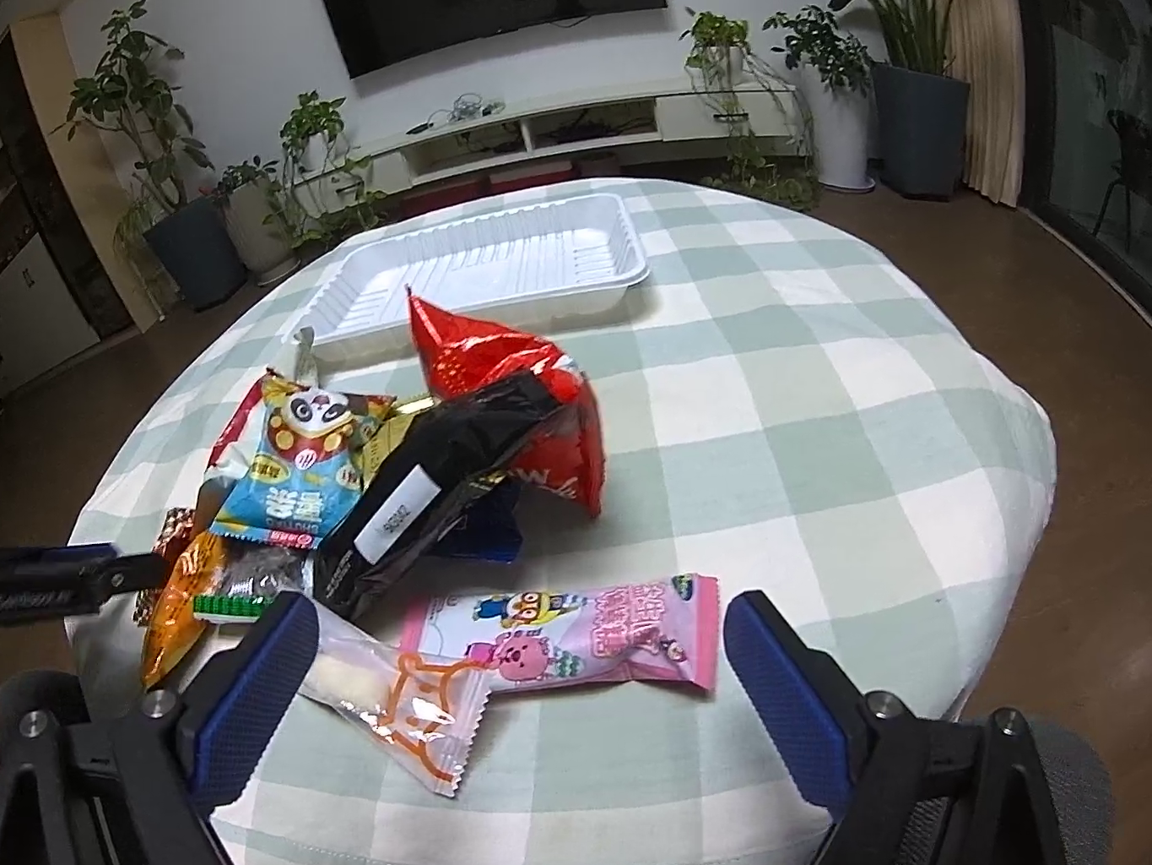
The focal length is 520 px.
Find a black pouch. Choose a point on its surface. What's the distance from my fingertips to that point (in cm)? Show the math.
Where the fingertips would meet: at (523, 592), depth ≈ 12.9 cm
Black pouch: at (467, 437), depth ≈ 16.0 cm
Ahead = object depth - fingertip depth = 16.0 - 12.9 = 3.1 cm
Right of the fingertips ≈ -1.7 cm
Down from the fingertips ≈ -4.0 cm
Total distance = √(ahead² + right² + down²) = √(3.1² + (-1.7)² + (-4.0)²) = 5.3 cm
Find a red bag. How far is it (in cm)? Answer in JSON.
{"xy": [467, 354], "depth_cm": 20.4}
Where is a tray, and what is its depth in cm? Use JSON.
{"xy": [538, 266], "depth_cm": 41.1}
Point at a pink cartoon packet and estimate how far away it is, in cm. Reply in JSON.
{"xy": [659, 628], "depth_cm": 14.8}
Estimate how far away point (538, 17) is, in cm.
151.8
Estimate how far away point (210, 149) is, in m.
1.904
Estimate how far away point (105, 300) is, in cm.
230.7
